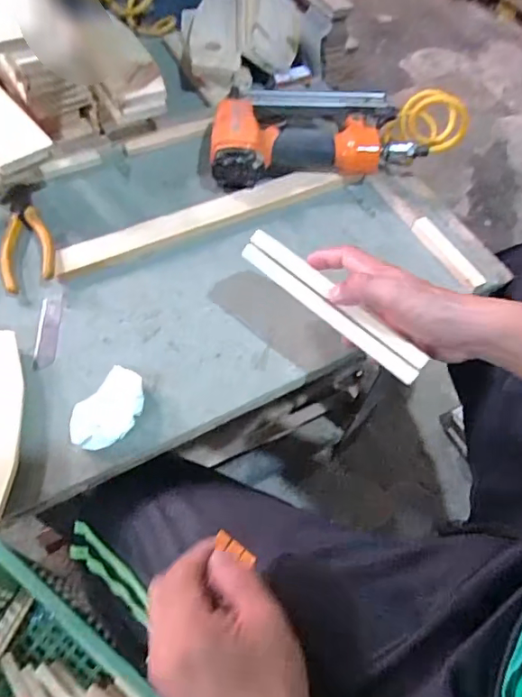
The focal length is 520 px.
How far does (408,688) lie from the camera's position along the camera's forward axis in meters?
0.336

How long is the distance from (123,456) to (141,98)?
413 mm

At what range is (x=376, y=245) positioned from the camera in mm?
607

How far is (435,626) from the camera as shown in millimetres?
367

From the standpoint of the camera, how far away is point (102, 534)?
477 mm

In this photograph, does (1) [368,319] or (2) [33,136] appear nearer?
(1) [368,319]

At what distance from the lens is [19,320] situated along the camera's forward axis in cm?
52.4

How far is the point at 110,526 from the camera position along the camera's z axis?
47.4 cm

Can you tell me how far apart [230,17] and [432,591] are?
790 mm

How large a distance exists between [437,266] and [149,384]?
13.43 inches

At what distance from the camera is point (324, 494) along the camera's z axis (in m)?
0.937

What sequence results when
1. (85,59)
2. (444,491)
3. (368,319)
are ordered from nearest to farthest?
1. (368,319)
2. (85,59)
3. (444,491)

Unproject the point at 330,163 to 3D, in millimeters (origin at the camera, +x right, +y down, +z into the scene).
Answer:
(83, -222, 634)

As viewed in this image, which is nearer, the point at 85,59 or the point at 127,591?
the point at 127,591

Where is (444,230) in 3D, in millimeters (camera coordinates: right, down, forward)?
(219, -141, 626)

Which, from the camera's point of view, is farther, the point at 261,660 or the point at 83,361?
the point at 83,361

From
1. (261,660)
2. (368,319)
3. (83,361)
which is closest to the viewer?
(261,660)

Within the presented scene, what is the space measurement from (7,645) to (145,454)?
50.3 centimetres

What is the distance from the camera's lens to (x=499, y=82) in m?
1.611

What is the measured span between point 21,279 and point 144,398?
199 mm

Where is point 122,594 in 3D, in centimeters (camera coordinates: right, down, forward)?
(-12.1, 21.5, 45.5)

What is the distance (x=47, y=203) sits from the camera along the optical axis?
1.966ft
